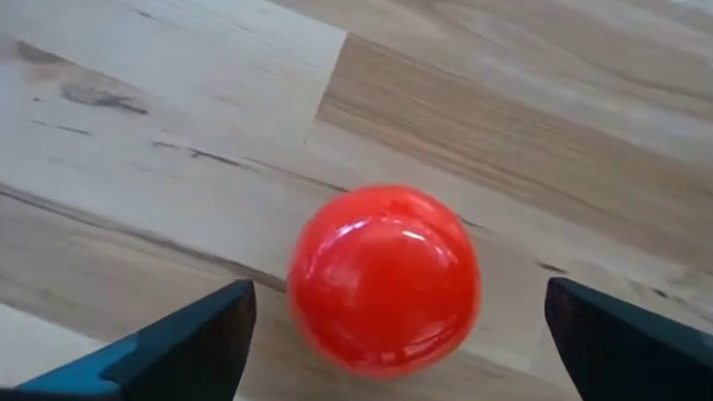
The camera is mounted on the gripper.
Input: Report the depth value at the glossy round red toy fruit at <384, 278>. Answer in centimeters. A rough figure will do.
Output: The estimated depth of the glossy round red toy fruit at <384, 278> from the camera is 11 cm.
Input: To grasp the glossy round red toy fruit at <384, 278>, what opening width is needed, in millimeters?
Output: A grasp on the glossy round red toy fruit at <384, 278> requires a jaw opening of about 56 mm.
